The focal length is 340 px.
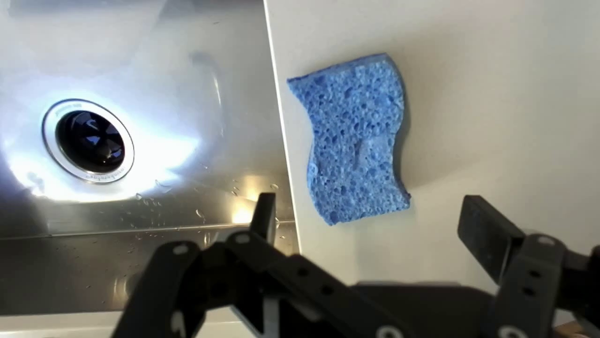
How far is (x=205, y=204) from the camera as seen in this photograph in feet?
1.562

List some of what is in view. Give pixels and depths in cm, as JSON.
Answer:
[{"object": "sponge", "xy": [356, 140], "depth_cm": 22.9}, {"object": "bench", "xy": [492, 117], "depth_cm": 23.2}, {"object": "sink", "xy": [238, 113], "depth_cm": 41.6}]

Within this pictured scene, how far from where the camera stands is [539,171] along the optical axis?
9.78 inches

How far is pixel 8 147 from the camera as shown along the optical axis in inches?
17.86

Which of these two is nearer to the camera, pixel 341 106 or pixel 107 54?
pixel 341 106

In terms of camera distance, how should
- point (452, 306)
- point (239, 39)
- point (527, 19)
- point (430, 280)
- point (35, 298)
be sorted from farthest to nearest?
1. point (35, 298)
2. point (239, 39)
3. point (430, 280)
4. point (527, 19)
5. point (452, 306)

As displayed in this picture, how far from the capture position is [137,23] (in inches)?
14.66

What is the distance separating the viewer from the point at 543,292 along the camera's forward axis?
85 millimetres

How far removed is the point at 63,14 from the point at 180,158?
198 millimetres

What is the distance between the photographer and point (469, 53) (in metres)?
0.214

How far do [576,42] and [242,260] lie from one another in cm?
23.7

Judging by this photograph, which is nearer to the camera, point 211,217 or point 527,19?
point 527,19

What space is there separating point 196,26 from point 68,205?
324 mm

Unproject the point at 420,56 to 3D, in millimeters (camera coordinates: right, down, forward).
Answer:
(74, -71, 216)

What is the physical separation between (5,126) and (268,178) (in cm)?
34.1

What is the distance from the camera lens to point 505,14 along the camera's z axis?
0.668ft

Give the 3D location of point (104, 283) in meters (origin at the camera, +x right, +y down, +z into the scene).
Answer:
(-0.247, 0.142, 0.430)

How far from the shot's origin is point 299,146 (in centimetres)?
24.4
